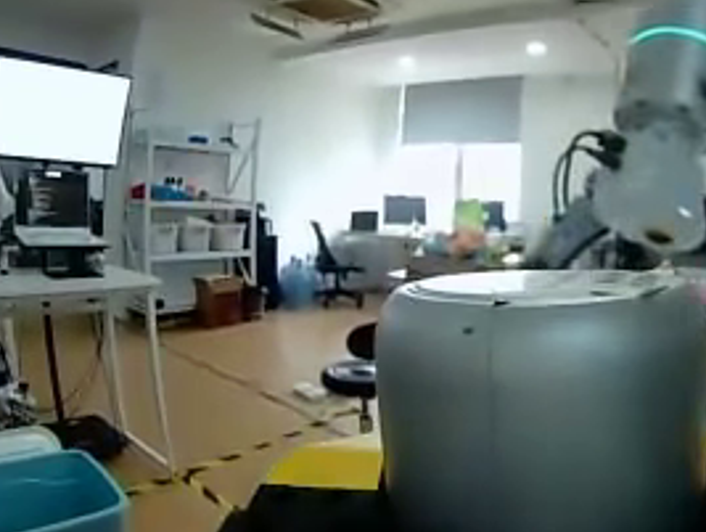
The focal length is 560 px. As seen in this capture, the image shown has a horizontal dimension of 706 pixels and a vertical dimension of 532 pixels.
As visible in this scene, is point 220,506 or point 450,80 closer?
point 220,506

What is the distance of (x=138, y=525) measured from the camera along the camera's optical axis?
164.1cm

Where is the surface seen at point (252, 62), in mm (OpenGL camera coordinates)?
(-1081, 1895, -5195)

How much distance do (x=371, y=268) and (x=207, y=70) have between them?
255.5 centimetres

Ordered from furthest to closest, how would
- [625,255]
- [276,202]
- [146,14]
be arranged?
1. [276,202]
2. [146,14]
3. [625,255]

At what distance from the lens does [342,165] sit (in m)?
5.99

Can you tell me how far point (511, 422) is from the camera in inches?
2.68

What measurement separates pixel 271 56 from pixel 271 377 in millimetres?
3348

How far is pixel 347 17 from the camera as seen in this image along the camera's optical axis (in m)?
4.45

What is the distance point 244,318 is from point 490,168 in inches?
105.30

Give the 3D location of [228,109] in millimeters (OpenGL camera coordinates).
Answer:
(-1246, 1395, -5115)

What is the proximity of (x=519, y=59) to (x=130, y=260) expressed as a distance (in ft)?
12.86

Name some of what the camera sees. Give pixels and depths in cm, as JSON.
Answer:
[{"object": "probe", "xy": [543, 498], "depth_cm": 6.7}]

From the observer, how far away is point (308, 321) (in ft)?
15.82

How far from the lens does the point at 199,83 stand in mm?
4873

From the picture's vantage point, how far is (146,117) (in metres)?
4.54

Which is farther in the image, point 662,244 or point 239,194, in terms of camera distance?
point 239,194

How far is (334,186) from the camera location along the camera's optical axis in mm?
5956
